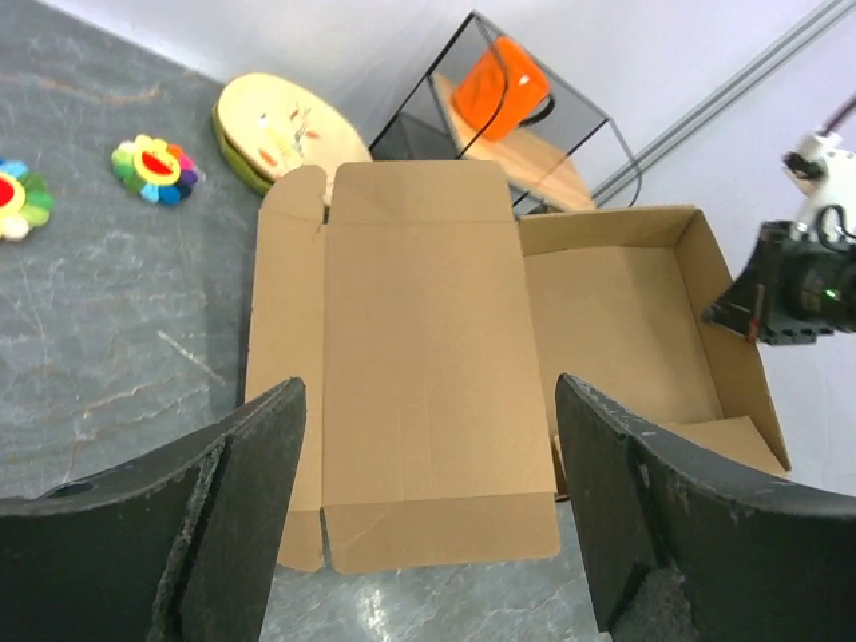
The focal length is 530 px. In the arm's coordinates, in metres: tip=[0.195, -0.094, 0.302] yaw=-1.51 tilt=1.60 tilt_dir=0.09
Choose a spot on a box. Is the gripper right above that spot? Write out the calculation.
Box: at (393, 304)
Going straight down, the gripper lands at: (137, 602)
Offset right in the image ~ 0.079 m
Offset up in the image ~ 0.193 m
Image right, in the arm's axes = (cos(yaw), sin(yaw)) = (cos(-1.51), sin(-1.51)) = (0.061, -0.998)
Image up, in the arm's axes = (-sin(yaw), cos(yaw)) = (0.998, 0.061)
Move = offset right * image right + offset up * image up = 0.079 * (0.061, -0.998) + 0.193 * (0.998, 0.061) = (0.197, -0.067) m
Target = tip + move = (0.195, -0.094) + (0.197, -0.067) = (0.392, -0.161) m
Length of the move = sqrt(0.197**2 + (-0.067)**2) = 0.208 m
Lined up (within 0.02 m)? 0.208 >= 0.02, so no
